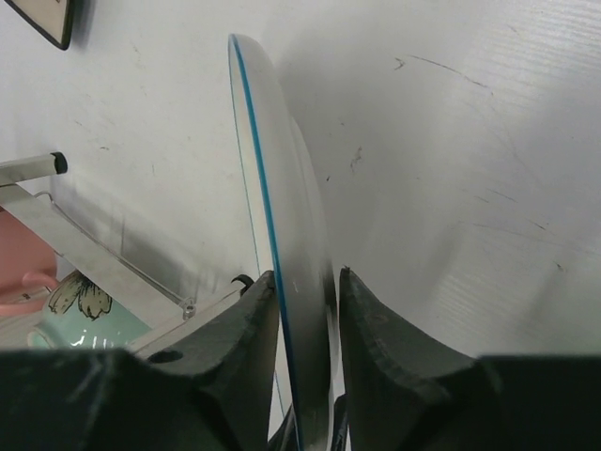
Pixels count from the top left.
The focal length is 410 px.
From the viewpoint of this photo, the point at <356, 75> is 23.2 centimeters away.
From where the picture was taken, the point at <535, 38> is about 18.0 centimeters away.
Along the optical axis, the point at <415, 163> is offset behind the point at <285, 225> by 11.6 centimeters.
